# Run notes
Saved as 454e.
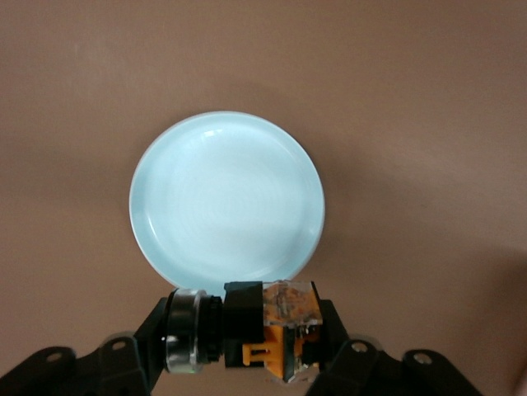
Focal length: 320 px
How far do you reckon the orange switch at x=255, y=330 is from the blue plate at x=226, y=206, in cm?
20.3 cm.
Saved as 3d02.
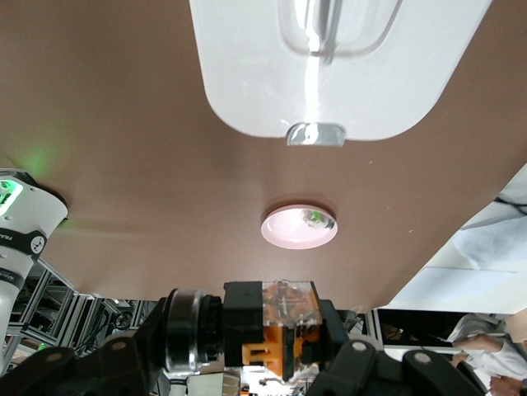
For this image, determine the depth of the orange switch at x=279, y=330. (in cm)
12.2 cm.
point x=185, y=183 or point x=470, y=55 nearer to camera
Point x=470, y=55.
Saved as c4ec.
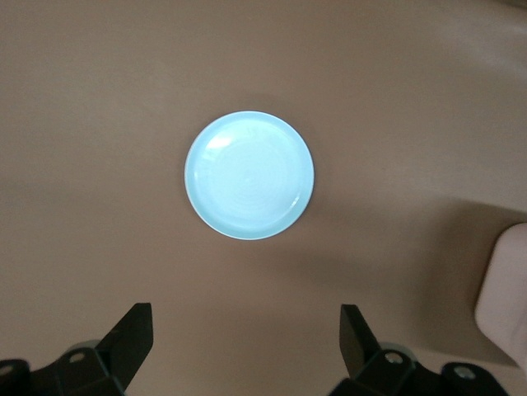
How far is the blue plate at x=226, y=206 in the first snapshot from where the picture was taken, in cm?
31.8 cm.
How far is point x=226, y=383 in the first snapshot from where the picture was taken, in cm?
37.3 cm.
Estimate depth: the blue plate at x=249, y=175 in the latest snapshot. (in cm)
47.4 cm.
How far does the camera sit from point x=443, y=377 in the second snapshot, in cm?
9.4 cm.
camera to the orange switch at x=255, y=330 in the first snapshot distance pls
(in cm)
12.3 cm.
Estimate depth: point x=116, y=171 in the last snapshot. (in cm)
47.0 cm.
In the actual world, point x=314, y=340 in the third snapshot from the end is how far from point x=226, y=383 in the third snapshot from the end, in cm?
30.1 cm.
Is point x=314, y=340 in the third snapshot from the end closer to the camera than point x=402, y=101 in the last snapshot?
Yes.
